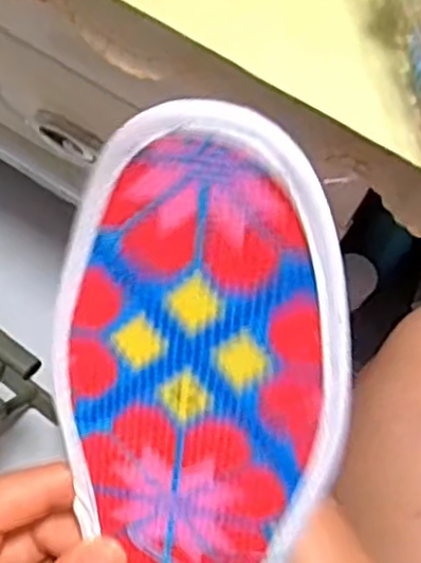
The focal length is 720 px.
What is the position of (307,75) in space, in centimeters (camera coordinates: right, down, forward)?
(6.2, -13.4, 49.1)

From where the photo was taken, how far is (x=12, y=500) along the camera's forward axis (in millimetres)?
229

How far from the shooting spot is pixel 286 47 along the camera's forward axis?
0.501 m

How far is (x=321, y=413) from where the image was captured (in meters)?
0.203

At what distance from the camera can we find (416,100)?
46.2 cm

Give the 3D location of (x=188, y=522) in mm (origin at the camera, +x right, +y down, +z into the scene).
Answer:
(-7, 77, 226)

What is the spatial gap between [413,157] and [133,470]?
0.301m

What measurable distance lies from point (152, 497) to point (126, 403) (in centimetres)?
3.4

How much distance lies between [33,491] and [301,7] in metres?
0.391

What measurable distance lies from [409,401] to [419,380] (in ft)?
0.045

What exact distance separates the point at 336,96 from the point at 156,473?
0.327 metres

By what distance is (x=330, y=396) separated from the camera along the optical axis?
0.202 meters

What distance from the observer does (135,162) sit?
18.7cm

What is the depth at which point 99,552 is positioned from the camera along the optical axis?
233 millimetres

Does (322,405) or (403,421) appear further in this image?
(403,421)

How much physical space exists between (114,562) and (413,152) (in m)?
0.316

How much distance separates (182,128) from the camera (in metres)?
0.183

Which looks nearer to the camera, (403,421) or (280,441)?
(280,441)

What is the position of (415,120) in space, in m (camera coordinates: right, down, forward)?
(0.123, -0.097, 0.459)

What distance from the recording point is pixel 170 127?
183 millimetres
